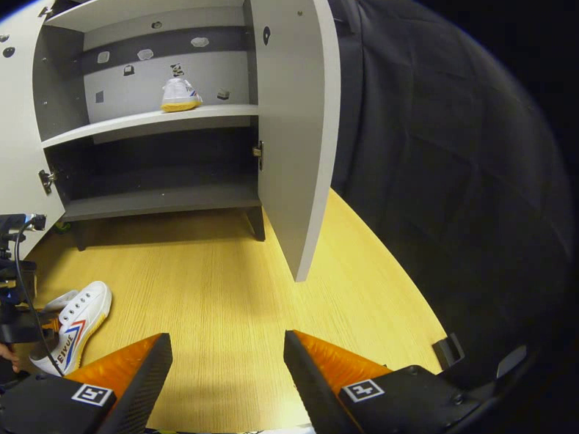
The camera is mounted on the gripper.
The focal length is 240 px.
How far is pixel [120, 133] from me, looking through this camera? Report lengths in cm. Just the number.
53.7

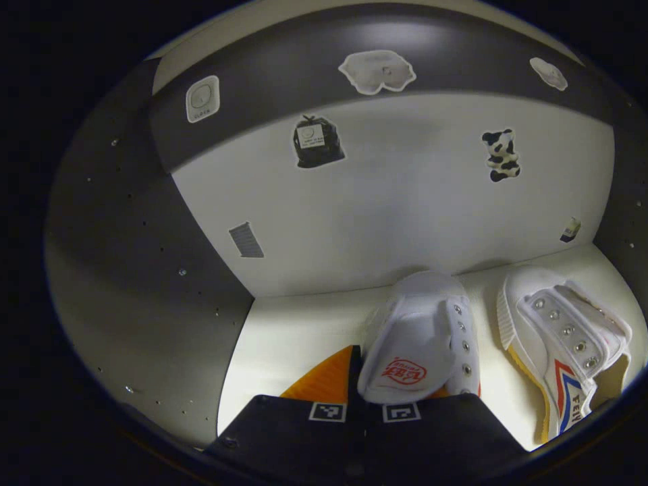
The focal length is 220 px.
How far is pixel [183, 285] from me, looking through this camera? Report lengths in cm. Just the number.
16.3

